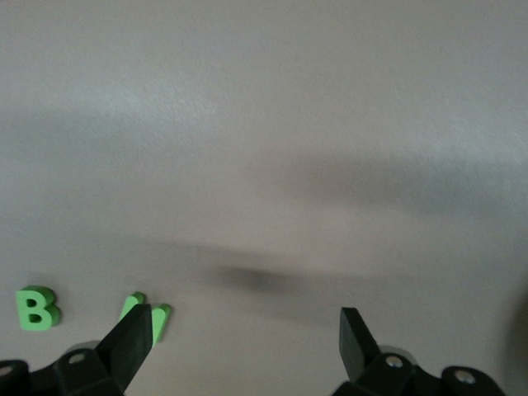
Check the length of the small green letter at column 39, row 313. [cm] Round it. Just the number. Answer: 3
From the camera, how far is the small green letter at column 39, row 313? [cm] Round it. Just the number. Answer: 22
